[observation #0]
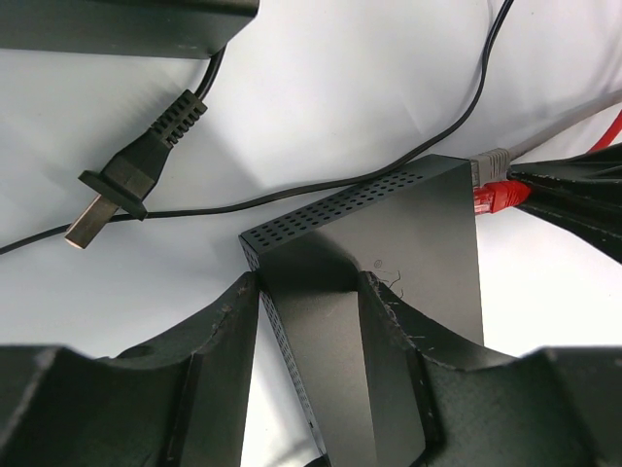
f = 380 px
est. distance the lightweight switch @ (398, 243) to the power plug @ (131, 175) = 10 cm
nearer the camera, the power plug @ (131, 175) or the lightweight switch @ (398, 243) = The power plug
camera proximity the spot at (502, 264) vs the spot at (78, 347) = The spot at (78, 347)
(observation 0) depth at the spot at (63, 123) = 12 cm
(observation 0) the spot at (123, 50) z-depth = 11 cm
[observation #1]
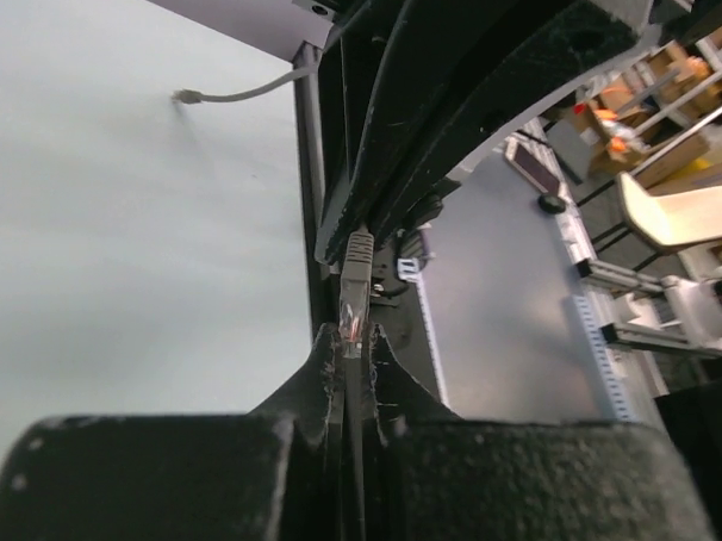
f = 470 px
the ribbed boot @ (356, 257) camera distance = 15 cm
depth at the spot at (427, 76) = 13 cm
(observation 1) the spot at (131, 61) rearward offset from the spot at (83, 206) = 10 cm
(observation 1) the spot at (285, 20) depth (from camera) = 64 cm
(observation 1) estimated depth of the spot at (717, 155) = 341 cm
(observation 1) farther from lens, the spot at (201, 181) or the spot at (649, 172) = The spot at (649, 172)
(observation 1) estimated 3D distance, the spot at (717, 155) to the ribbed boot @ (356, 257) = 427 cm
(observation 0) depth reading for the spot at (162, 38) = 10 cm
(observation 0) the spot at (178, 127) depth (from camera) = 12 cm
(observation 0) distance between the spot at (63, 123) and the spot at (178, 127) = 3 cm
